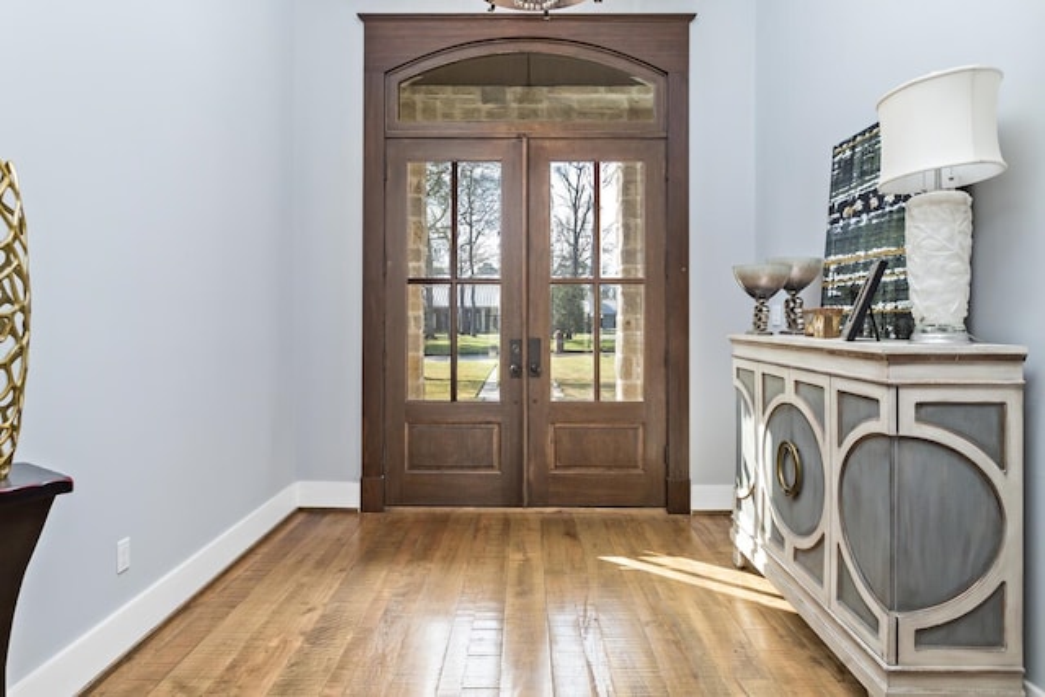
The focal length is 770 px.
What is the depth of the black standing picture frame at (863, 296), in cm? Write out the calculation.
Opposite edges: (884, 259), (875, 339)
True size ~ 25.5 cm
Size in the image = sqrt((884 - 875)**2 + (339 - 259)**2) = 81 px
Distance = focal length * true size / size in the image = 770 * 25.5 / 81 = 242.4 cm
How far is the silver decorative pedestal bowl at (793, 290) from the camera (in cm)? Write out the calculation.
Opposite edges: (796, 257), (796, 333)
True size ~ 32.5 cm
Size in the image = 333 - 257 = 76 px
Distance = focal length * true size / size in the image = 770 * 32.5 / 76 = 329.3 cm
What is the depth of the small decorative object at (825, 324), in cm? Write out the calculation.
Opposite edges: (803, 322), (842, 322)
True size ~ 13.7 cm
Size in the image = 842 - 803 = 39 px
Distance = focal length * true size / size in the image = 770 * 13.7 / 39 = 270.5 cm
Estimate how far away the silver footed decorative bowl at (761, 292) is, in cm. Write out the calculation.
Opposite edges: (761, 262), (761, 333)
True size ~ 30.5 cm
Size in the image = 333 - 262 = 71 px
Distance = focal length * true size / size in the image = 770 * 30.5 / 71 = 330.8 cm
